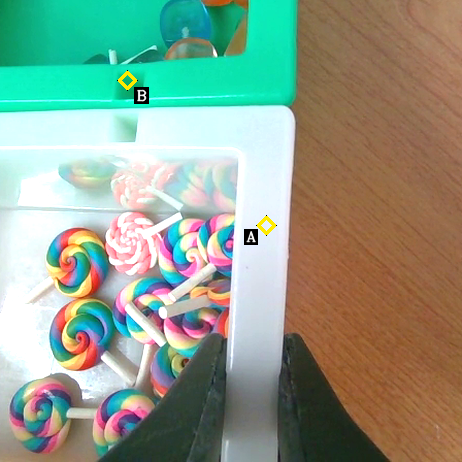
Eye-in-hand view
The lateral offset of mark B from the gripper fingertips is three centimetres to the left.
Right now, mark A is four centimetres from the gripper tips.
